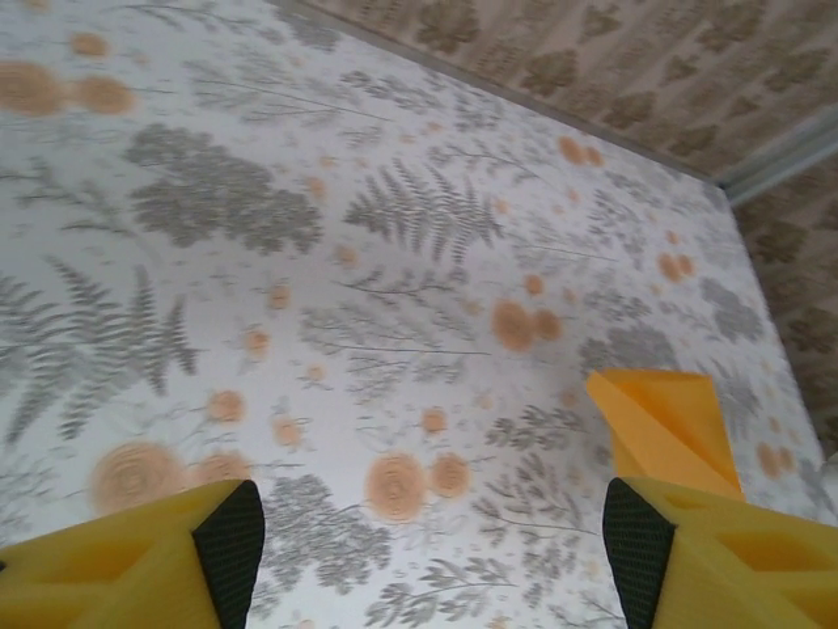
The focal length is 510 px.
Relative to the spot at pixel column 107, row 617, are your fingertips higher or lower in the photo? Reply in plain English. In the photo, the fingertips appear higher than the spot at pixel column 107, row 617.
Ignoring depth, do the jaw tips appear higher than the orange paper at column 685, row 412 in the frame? No.
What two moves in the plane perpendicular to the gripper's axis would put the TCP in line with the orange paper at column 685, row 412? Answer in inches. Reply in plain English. Shift 5.6 inches right and 3.9 inches down.
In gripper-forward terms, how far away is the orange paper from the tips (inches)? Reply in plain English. Still 6.3 inches.
